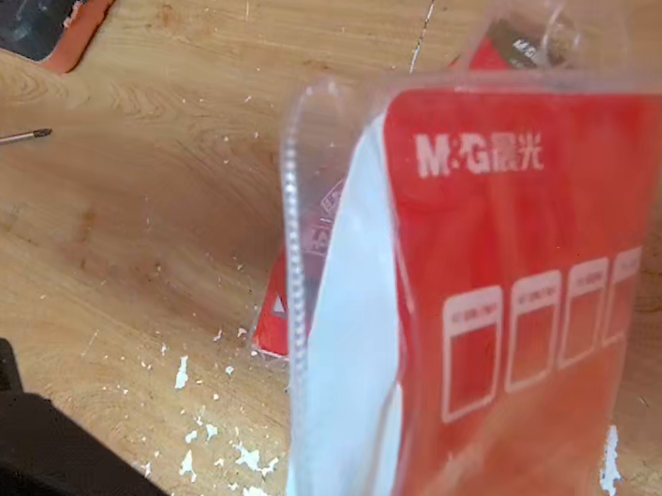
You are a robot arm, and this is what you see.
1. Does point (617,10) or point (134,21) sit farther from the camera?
point (134,21)
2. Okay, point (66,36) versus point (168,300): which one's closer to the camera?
point (168,300)
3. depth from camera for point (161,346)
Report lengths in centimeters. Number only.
42.2
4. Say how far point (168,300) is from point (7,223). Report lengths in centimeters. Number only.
22.0
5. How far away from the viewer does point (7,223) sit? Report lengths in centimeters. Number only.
56.0
